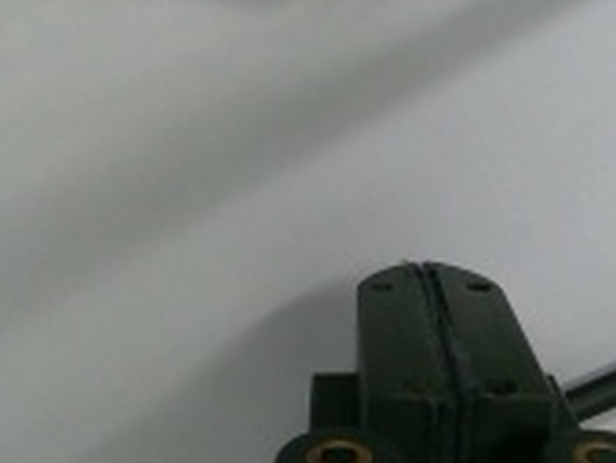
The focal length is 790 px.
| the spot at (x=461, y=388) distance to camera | 0.07 metres. |
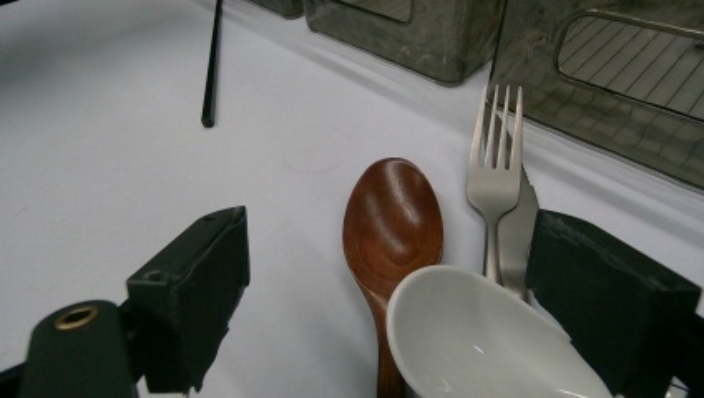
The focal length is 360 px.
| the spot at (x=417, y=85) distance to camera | 0.23 metres. |
